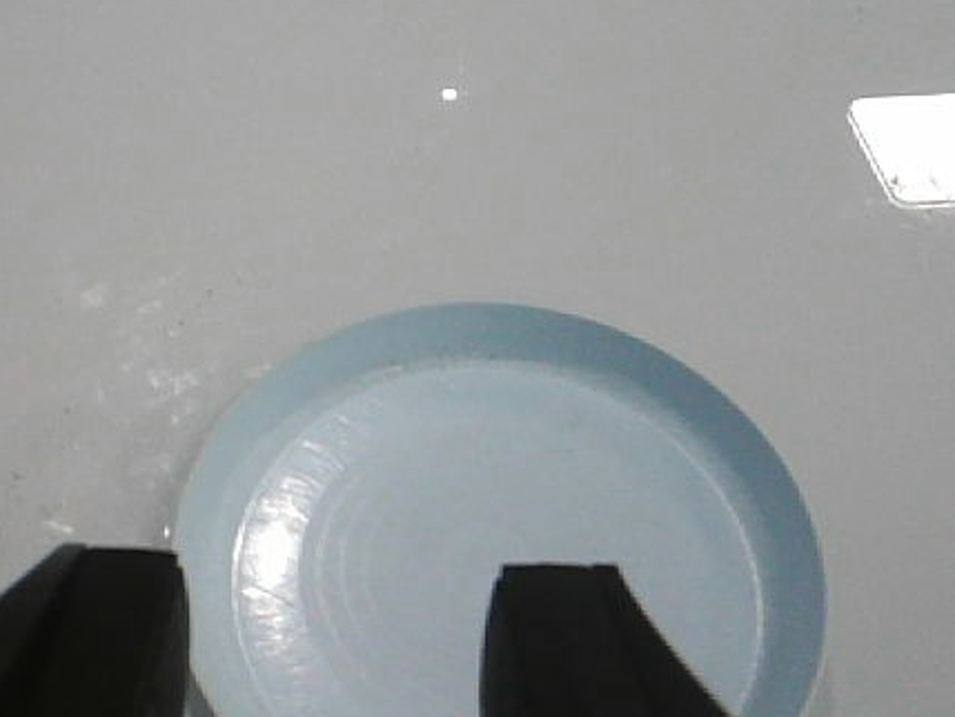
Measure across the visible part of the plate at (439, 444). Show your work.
True span ≈ 18.8 cm
Edges: (208, 698), (769, 443)
Apparent span = sqrt((769 - 208)^2 + (698 - 443)^2) = 616 px
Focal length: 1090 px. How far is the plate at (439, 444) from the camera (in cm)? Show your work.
Depth = focal length * true span / apparent span = 1090 * 18.8 / 616 = 33.3 cm
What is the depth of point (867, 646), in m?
0.31
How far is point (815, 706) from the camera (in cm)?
30.3
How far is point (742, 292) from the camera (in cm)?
40.2
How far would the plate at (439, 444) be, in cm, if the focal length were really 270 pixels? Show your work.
Depth = focal length * true span / apparent span = 270 * 18.8 / 616 = 8.2 cm
